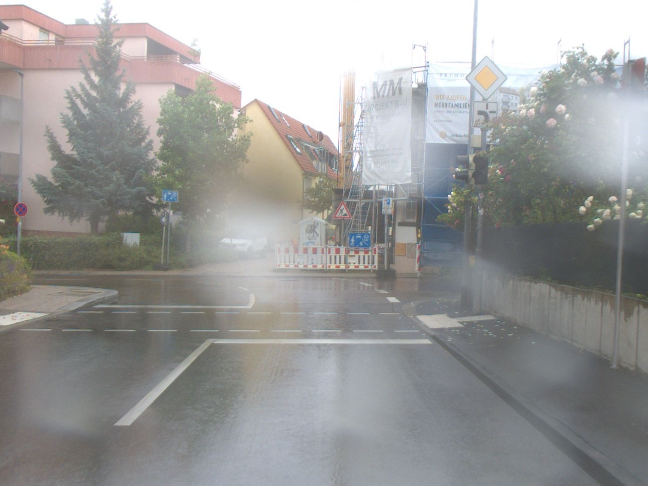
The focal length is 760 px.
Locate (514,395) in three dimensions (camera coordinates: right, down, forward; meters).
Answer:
(1.84, 1.39, 7.23)

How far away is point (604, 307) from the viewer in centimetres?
889

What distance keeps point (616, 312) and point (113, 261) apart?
1076 inches

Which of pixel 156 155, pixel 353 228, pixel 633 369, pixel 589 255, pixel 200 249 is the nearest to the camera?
pixel 633 369

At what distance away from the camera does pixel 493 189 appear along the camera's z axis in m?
15.2

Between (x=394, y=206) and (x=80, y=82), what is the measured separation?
19.8 m

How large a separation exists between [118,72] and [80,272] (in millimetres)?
9728

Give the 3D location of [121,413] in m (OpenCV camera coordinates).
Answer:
(-1.78, 1.43, 6.69)

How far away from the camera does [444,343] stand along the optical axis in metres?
10.9

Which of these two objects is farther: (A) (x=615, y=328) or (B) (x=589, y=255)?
(B) (x=589, y=255)

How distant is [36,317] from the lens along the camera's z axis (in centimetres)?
1438

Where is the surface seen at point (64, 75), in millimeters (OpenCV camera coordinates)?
(-13933, -8577, 40962)

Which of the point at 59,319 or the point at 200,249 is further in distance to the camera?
the point at 200,249

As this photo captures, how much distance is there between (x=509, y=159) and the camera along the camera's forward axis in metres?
12.1

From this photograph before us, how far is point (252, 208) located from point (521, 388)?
5164cm

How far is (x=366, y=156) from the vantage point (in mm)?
32365

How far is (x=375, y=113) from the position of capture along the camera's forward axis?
31813 mm

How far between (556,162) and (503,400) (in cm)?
440

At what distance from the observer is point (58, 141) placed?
135ft

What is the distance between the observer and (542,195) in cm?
1174

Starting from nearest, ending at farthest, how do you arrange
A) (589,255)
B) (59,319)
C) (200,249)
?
(589,255), (59,319), (200,249)

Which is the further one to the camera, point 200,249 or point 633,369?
point 200,249

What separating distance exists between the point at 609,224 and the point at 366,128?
2391 centimetres
